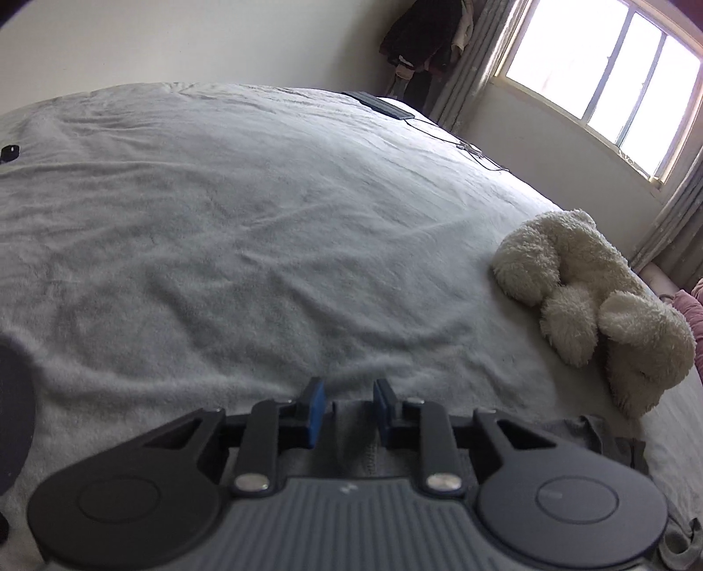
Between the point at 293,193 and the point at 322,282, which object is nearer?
the point at 322,282

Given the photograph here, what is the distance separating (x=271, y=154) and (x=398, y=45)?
73.92 inches

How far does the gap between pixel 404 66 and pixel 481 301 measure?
2.073m

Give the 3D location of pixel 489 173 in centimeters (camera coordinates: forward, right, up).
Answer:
(81.5, 40.4, 38.8)

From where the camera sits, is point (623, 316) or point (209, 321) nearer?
point (209, 321)

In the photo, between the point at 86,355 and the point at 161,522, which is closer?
the point at 161,522

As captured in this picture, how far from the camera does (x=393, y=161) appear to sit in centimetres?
50.9

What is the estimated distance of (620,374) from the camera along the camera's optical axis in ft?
0.792

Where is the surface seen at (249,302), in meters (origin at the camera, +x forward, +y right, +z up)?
(0.180, -0.055, 0.004)

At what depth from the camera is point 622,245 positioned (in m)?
1.542

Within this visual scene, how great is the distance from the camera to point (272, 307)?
18.3 centimetres

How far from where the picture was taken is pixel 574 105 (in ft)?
4.863

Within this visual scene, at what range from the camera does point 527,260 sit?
294mm

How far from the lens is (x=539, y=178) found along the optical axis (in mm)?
1765

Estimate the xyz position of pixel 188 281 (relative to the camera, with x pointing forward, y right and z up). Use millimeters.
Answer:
(175, -92, 17)

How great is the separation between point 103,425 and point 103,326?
55 millimetres

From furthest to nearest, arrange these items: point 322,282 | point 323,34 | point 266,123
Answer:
1. point 323,34
2. point 266,123
3. point 322,282

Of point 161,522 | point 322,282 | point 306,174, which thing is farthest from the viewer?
point 306,174

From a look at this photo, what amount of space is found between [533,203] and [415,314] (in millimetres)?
782

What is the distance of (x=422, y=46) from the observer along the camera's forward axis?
4.841ft

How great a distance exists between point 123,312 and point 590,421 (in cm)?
30.4

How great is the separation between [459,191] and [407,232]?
0.280m

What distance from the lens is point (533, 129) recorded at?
1.648 meters
